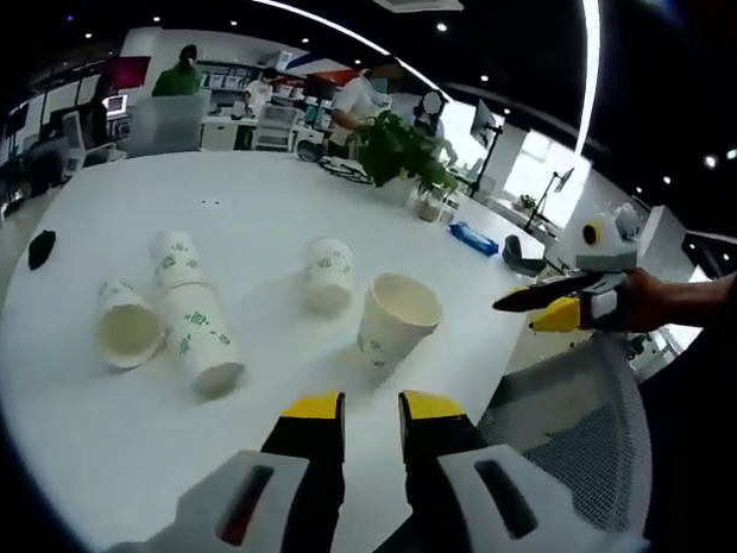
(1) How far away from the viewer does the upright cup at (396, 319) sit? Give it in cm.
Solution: The depth is 20.7 cm.
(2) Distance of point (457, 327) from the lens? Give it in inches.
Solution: That's 15.2 in.
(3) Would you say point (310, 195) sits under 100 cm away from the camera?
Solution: Yep
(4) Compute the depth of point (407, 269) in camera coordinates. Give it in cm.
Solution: Approximately 48.7 cm.
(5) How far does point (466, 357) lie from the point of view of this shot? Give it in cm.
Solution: About 33.5 cm.
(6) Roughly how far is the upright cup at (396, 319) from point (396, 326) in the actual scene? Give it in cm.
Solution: Around 0.8 cm.
